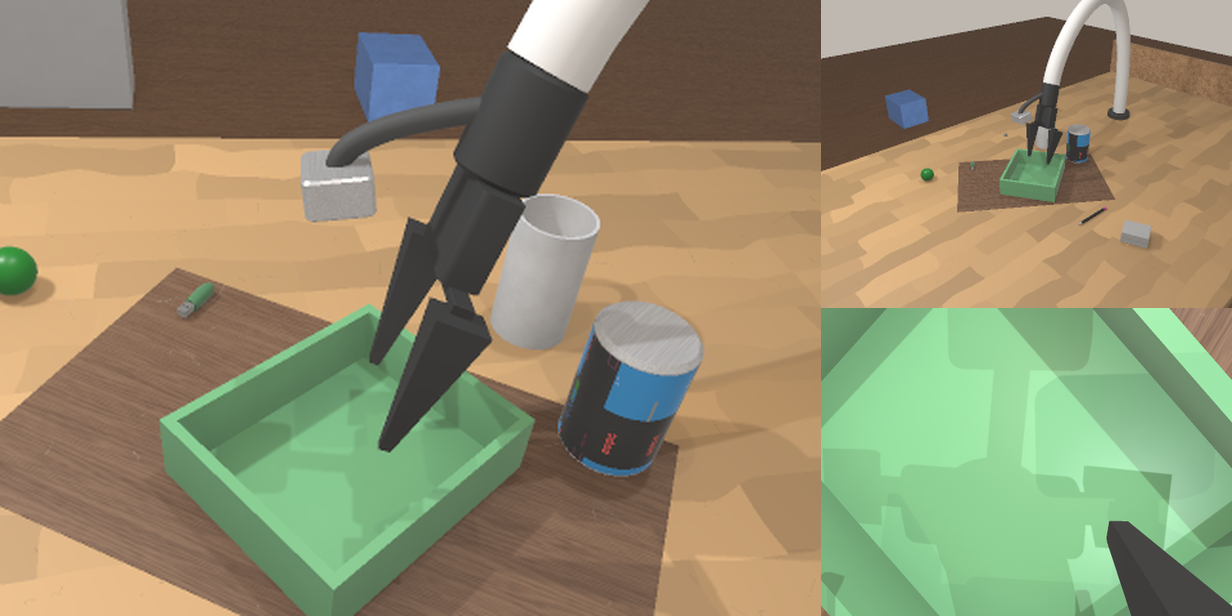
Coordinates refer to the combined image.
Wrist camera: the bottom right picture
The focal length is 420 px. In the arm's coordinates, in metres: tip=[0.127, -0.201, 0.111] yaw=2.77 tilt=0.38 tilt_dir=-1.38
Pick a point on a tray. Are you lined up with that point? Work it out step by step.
Tray: pixel (1002, 478)
Going straight down, the gripper lands at: (998, 494)
Gap right in the image ≈ 0.001 m
Gap up in the image ≈ 0.008 m
Image right, in the arm's axes = (cos(yaw), sin(yaw)) = (cos(2.77), sin(2.77)) = (-0.932, 0.363)
Image up, in the arm's axes = (-sin(yaw), cos(yaw)) = (-0.363, -0.932)
Move = gap right * image right + gap up * image up = 0.001 * (-0.932, 0.363) + 0.008 * (-0.363, -0.932) = (-0.004, -0.007) m
Goal = tip + move = (0.127, -0.201) + (-0.004, -0.007) = (0.123, -0.208) m
Length of the move = sqrt((-0.004)^2 + (-0.007)^2) = 0.008 m
Lined up (within 0.02 m)? 0.008 < 0.02, so yes
